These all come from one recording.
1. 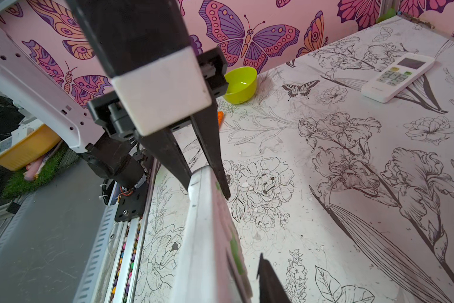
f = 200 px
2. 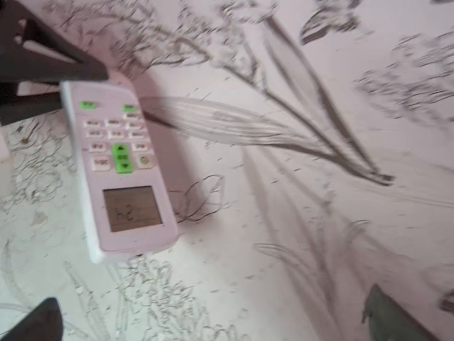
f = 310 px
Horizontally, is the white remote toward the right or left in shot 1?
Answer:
right
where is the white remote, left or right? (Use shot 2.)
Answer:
left
